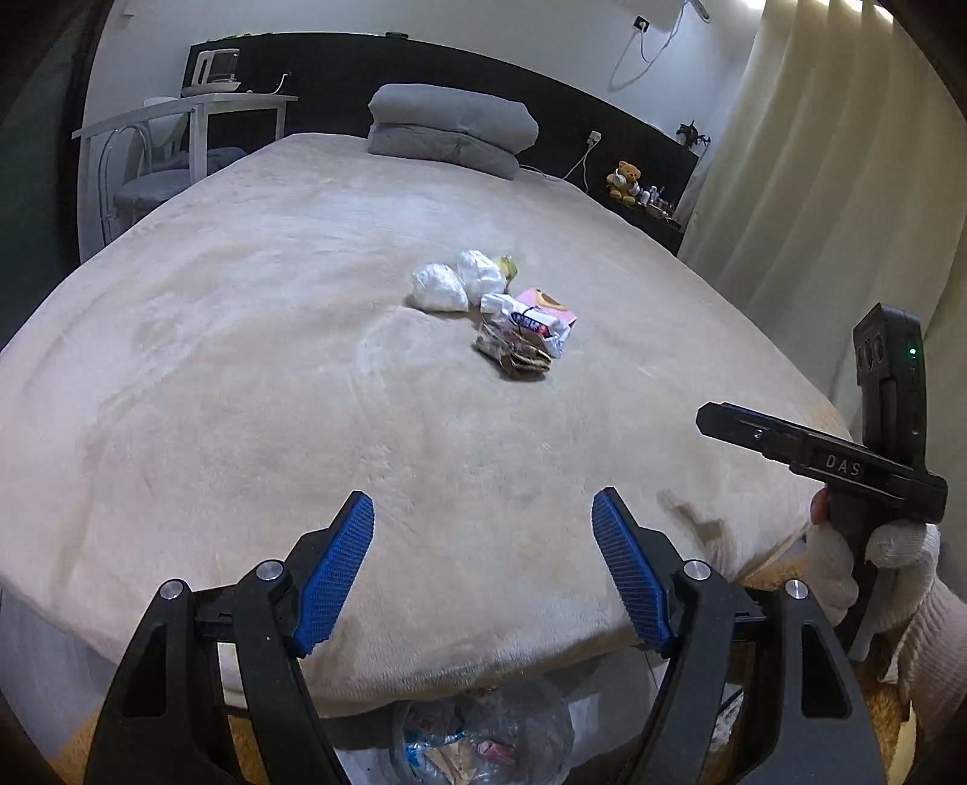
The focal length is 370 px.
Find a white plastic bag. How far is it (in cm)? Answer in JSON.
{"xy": [438, 290], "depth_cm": 34.2}
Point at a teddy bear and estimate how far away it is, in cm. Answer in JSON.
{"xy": [622, 181], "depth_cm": 178.0}
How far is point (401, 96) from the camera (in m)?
1.043
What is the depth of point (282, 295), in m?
0.292
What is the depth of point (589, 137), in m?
1.649
